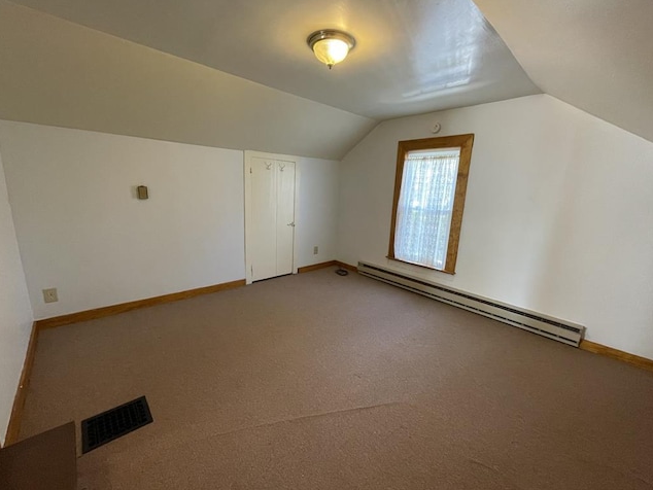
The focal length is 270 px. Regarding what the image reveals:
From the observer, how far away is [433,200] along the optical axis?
3498 millimetres

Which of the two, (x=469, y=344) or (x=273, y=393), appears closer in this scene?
(x=273, y=393)

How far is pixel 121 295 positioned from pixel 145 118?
6.06ft

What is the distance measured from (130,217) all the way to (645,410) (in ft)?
15.0

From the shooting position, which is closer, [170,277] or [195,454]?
[195,454]

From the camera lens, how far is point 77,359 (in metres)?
2.13

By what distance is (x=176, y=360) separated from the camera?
7.10ft

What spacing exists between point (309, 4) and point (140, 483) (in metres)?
2.56

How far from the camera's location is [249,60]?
2129 mm

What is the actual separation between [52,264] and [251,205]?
82.2 inches

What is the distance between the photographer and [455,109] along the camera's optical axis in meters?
3.18

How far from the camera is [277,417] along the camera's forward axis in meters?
1.67

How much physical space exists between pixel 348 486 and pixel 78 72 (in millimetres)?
3199

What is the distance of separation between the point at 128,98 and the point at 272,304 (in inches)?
96.3

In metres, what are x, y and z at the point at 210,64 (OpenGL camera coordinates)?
(-0.95, 1.49, -2.23)

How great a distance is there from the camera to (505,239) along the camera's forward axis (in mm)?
2969

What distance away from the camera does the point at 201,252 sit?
344 centimetres

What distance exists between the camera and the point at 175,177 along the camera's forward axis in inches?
122

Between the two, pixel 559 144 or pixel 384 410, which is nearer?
pixel 384 410

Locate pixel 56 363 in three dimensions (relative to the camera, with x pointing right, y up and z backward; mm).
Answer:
(-2061, -907, -2076)

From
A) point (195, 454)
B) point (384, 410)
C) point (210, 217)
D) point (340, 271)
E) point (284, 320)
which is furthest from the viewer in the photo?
point (340, 271)

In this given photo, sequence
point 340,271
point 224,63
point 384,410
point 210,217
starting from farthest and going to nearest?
point 340,271 → point 210,217 → point 224,63 → point 384,410

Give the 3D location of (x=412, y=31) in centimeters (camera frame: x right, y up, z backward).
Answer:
(53, 132, -167)
